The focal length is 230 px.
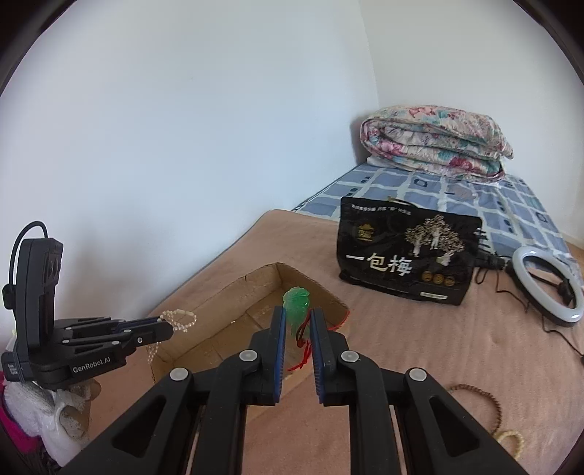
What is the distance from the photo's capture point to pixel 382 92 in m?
1.088

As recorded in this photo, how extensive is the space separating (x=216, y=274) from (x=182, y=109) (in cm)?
37.1

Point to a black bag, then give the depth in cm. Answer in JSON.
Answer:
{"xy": [405, 256], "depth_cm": 32.4}

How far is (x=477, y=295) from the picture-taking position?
30.3cm

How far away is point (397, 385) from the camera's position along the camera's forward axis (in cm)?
6.5

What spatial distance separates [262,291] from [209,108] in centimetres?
41.3

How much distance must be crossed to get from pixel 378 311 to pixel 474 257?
179mm

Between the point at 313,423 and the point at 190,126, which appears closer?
the point at 313,423

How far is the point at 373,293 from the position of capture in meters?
0.368

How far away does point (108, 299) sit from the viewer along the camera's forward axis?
1.088 feet

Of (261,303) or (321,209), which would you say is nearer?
(261,303)

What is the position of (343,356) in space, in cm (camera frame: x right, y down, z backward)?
(1.9, 4.0, -7.9)

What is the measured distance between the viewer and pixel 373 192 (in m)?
0.744

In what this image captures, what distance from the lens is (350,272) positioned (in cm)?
38.7

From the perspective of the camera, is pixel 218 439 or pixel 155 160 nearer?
pixel 218 439

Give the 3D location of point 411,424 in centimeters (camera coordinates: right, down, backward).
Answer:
(3.7, 5.4, -4.8)

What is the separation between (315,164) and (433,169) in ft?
1.845

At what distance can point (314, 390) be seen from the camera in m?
0.249

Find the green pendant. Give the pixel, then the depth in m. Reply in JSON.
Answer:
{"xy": [296, 303], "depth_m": 0.122}
